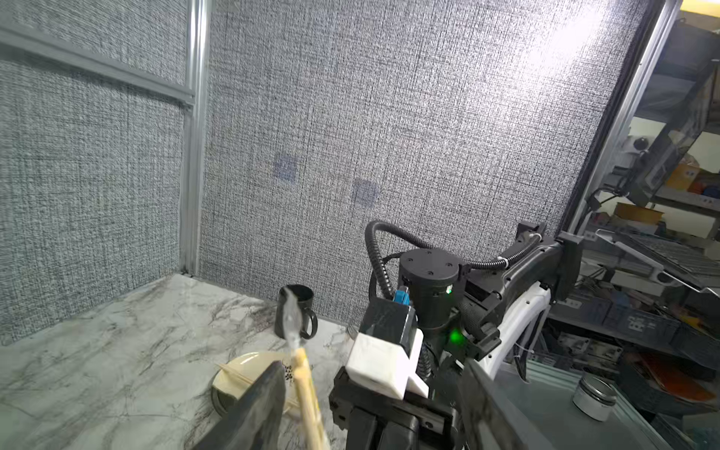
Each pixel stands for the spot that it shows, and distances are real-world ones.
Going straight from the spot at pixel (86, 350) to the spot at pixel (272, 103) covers 61 centimeters.
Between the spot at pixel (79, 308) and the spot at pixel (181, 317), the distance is 19 centimeters.
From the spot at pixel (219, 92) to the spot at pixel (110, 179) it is 32 centimeters.
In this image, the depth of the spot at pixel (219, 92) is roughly 68 centimeters.
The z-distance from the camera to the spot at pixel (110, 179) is 55 centimeters.
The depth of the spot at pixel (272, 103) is 67 centimeters.
